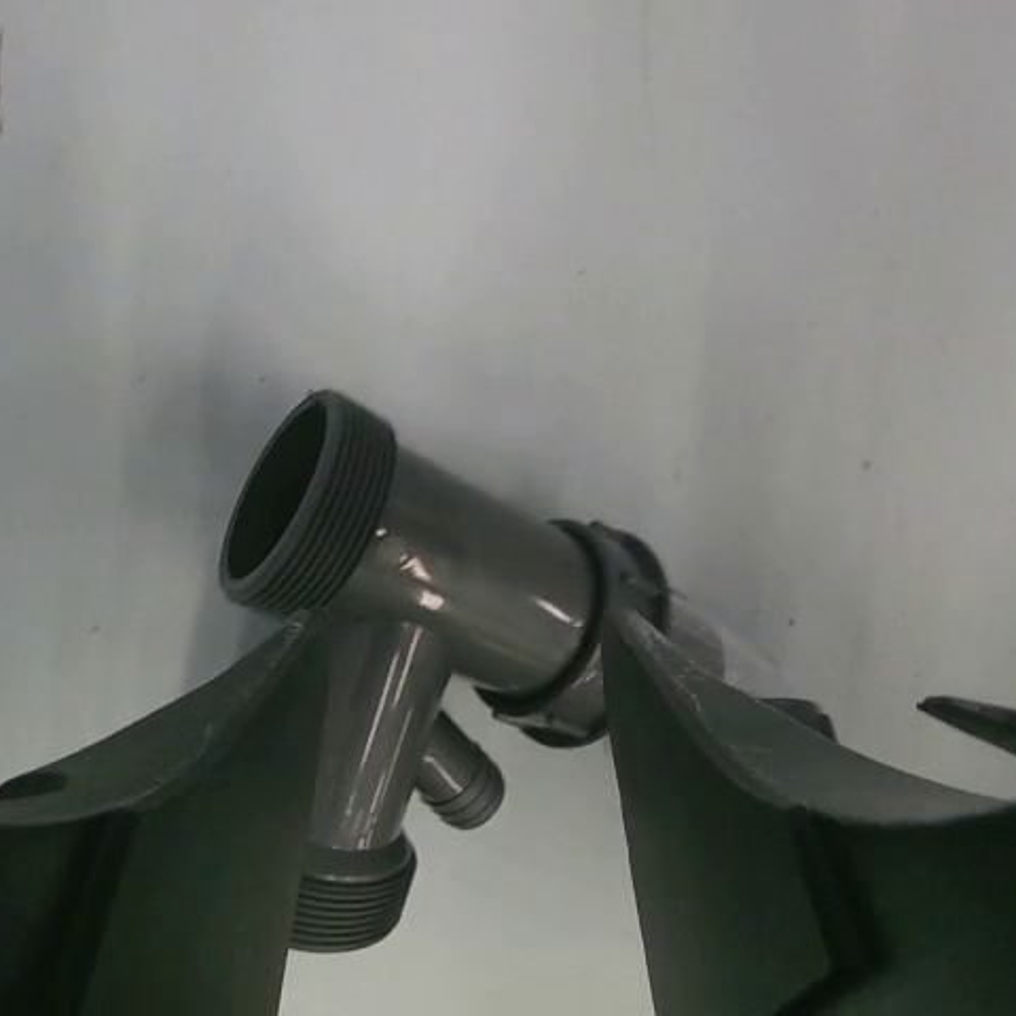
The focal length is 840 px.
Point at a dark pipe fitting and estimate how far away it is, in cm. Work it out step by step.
Pixel: (460, 782)
Edges: (427, 804), (481, 750)
Apparent size = √((481 − 427)² + (804 − 750)²) = 76 px
Physical size ≈ 2.0 cm
Distance = focal length × physical size / apparent size = 840 × 2.0 / 76 = 22.1 cm
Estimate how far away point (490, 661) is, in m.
0.21
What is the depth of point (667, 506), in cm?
30.2
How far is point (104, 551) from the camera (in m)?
0.22
